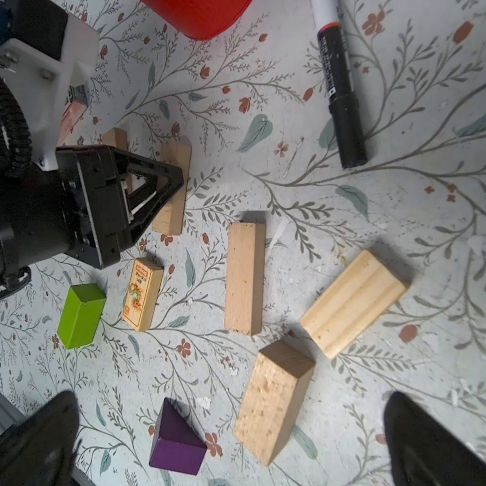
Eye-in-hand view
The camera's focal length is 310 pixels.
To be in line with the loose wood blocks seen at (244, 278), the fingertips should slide 0.011 m right.
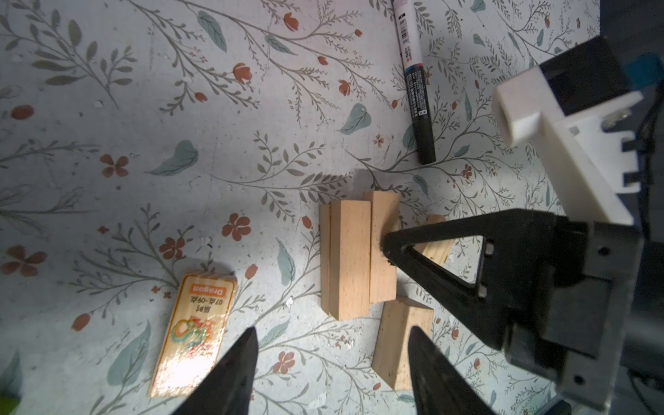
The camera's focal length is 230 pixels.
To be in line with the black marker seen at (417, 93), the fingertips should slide 0.078 m right.
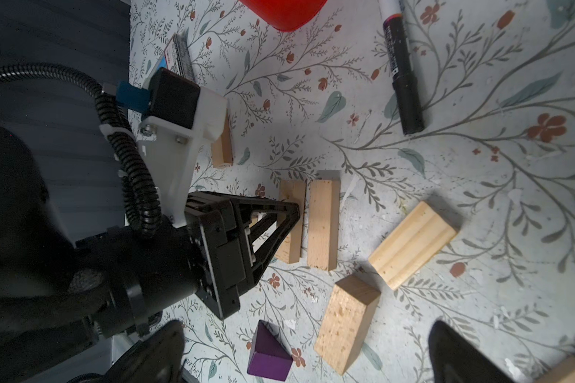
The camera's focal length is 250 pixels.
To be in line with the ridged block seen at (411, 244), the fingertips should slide 0.075 m right.
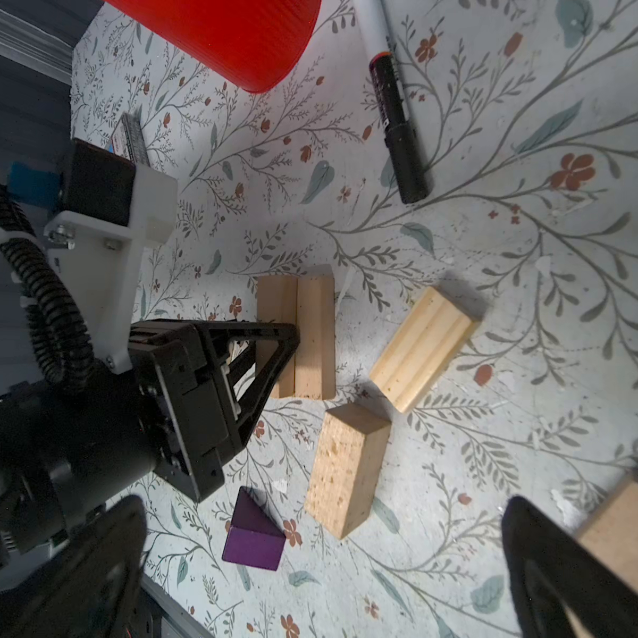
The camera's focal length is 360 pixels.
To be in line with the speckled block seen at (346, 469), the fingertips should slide 0.013 m right.
